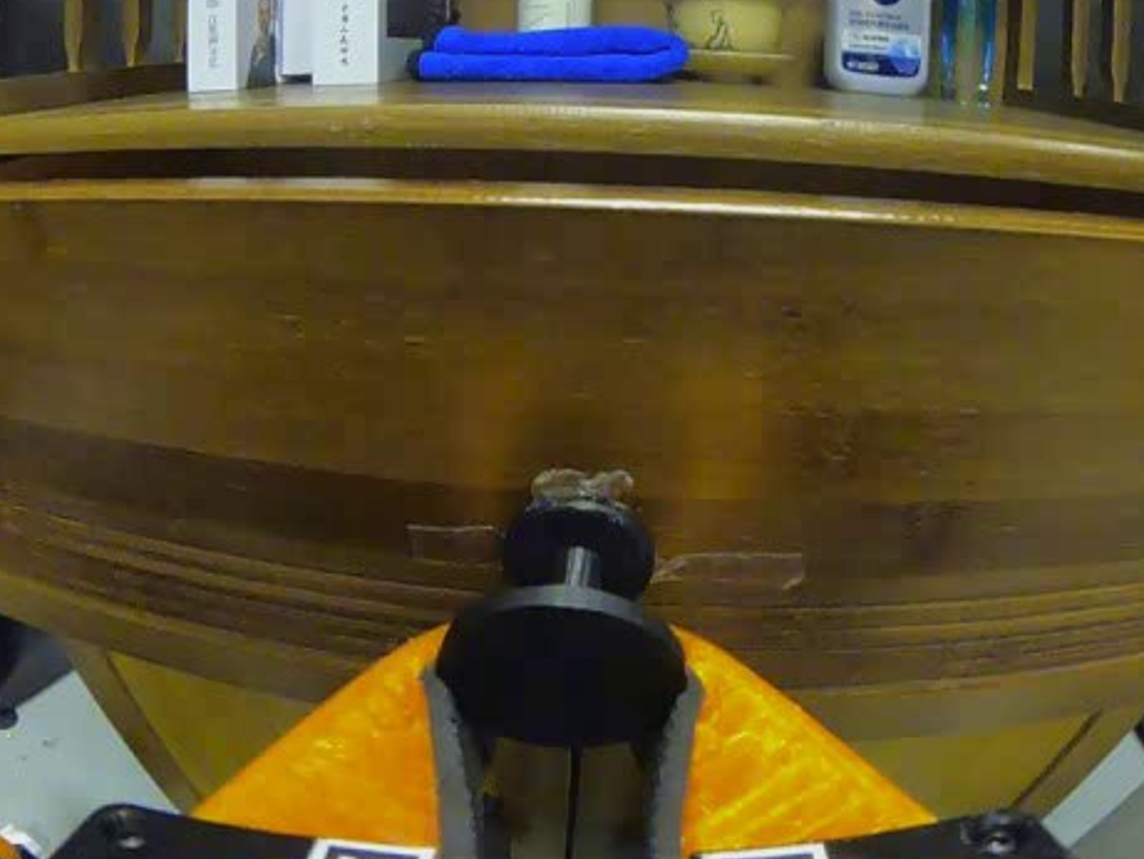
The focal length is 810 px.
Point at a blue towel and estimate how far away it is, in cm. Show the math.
Position in the image: (579, 53)
Endpoints: (420, 54), (686, 54)
Apparent span = 686 − 420 = 266 px
Real span ≈ 13.3 cm
Depth = focal length × real span / apparent span = 810 × 13.3 / 266 = 40.5 cm
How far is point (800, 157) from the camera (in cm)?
21.0
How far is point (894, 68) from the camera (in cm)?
43.1
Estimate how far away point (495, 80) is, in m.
0.382
